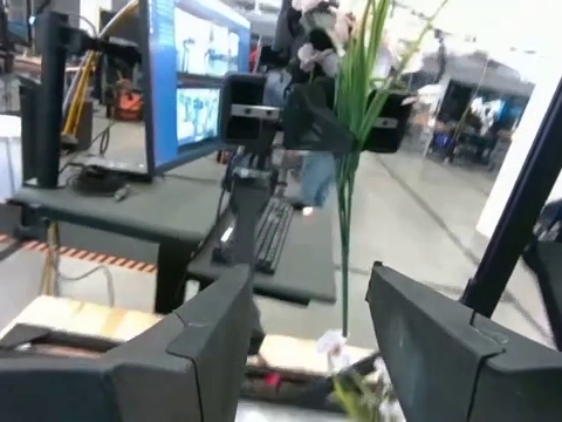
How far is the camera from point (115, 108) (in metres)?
5.548

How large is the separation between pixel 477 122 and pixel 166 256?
559.3cm

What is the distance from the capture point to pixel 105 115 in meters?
5.511

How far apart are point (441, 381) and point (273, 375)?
66.0 centimetres

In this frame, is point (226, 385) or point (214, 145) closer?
point (226, 385)

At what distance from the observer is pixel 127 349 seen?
0.202 feet

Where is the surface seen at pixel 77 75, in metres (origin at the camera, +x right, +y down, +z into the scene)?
(-0.506, -0.337, 0.937)

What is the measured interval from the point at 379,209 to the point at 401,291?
175.09 inches

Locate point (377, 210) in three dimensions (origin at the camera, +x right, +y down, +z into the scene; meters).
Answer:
(1.100, -0.006, 4.331)

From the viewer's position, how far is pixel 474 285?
56.2cm

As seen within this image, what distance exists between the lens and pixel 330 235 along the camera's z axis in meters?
1.204

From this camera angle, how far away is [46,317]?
0.711 metres

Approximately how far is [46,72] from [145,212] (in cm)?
37.4

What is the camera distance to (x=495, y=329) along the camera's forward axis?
0.222 ft

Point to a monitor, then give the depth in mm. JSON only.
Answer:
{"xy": [193, 81], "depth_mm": 952}

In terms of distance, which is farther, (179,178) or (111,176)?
(179,178)

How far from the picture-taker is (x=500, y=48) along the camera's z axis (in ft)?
16.059

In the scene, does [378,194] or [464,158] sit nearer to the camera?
[378,194]
